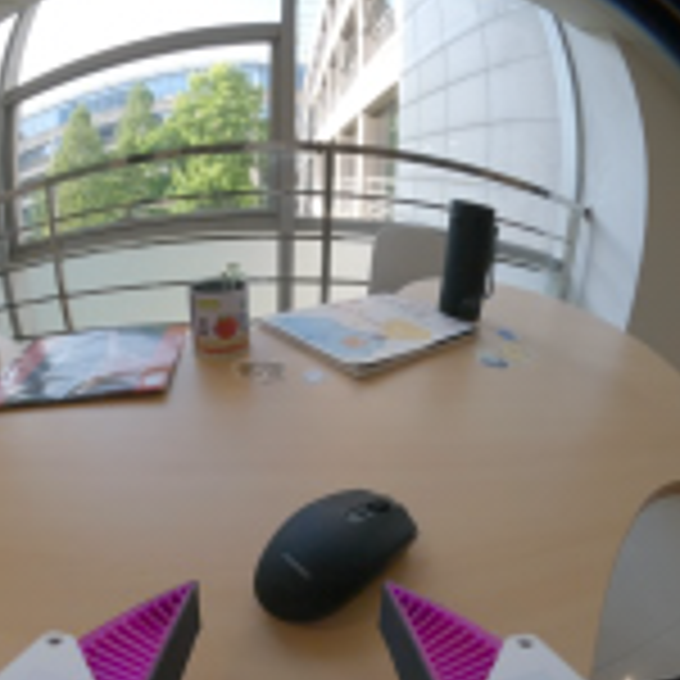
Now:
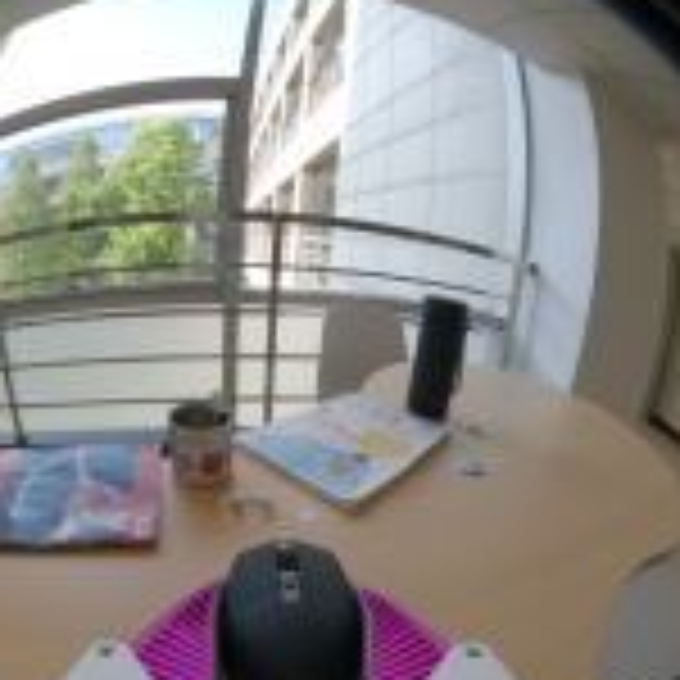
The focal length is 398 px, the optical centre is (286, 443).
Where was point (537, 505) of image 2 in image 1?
[559, 400]
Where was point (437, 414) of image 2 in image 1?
[468, 317]
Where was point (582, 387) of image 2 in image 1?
[635, 331]
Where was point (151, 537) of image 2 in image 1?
[160, 386]
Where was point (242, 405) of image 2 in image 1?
hidden
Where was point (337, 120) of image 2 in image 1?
[394, 66]
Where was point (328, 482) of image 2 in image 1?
[341, 352]
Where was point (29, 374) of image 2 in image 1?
[86, 300]
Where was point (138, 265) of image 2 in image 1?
[195, 196]
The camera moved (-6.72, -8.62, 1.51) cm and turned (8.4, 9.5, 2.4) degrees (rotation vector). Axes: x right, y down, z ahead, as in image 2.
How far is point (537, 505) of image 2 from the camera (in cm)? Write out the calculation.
In image 1: (559, 400)
Lens distortion: too large to triangulate
Depth ≈ 45.5 cm
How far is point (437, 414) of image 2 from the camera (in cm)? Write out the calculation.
In image 1: (468, 317)
Lens distortion: too large to triangulate
Depth ≈ 66.7 cm
